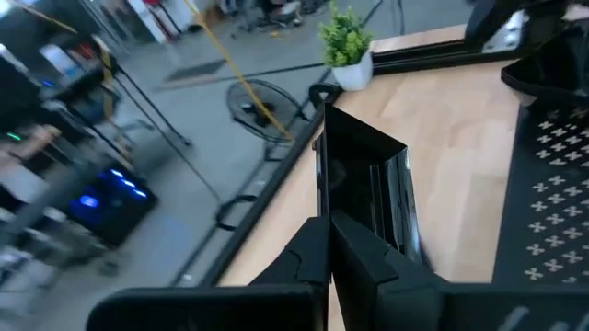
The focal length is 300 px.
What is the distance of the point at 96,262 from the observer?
2.224 metres

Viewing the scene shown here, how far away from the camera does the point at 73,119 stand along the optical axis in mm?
2530

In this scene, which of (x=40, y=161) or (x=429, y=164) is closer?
(x=429, y=164)

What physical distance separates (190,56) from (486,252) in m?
5.872

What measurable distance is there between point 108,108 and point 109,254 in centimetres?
128.4

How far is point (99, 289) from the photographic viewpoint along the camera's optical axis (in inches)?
78.08

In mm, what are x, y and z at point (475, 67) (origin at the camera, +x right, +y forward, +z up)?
(341, 564, 193)

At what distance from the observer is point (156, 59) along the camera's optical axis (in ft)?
19.273

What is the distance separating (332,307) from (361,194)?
0.270 metres

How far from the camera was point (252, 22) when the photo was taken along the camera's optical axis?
4860 millimetres

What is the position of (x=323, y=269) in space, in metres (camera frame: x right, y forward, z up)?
(0.006, 0.065, -0.022)

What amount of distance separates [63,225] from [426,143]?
3.170 meters

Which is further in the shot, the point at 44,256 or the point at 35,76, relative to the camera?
the point at 44,256

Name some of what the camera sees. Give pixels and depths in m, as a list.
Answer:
- mini shaped plate [369,199]: 0.135 m

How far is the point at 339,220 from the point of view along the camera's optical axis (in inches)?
3.71

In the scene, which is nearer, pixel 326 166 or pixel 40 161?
pixel 326 166

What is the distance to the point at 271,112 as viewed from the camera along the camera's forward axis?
189.2cm

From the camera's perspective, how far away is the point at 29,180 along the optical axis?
8.681ft
